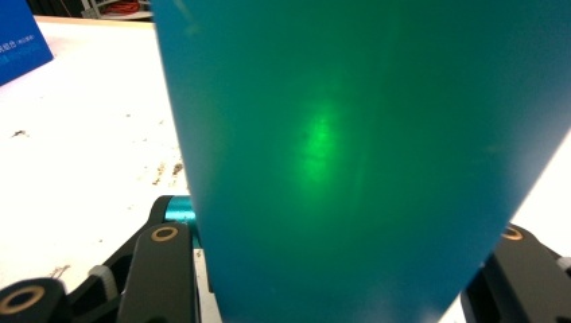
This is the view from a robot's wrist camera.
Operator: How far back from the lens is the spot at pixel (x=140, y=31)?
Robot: 39.9cm
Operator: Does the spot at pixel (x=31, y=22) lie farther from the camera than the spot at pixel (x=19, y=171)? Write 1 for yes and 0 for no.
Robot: 1
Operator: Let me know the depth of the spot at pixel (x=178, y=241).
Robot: 7.5cm
